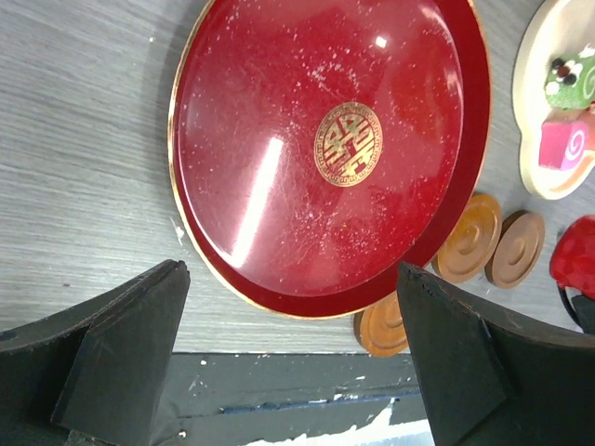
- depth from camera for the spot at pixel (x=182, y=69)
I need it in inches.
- Approx. 8.2 inches.
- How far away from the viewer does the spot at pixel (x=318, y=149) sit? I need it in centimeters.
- Approx. 29.4 centimeters.
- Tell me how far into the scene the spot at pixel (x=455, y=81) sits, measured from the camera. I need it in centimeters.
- Approx. 34.1 centimeters.
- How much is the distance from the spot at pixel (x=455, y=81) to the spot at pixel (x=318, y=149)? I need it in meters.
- Approx. 0.158 meters.
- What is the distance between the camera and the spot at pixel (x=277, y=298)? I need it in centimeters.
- Approx. 31.0 centimeters.
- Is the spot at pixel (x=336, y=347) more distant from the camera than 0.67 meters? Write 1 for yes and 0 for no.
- 0
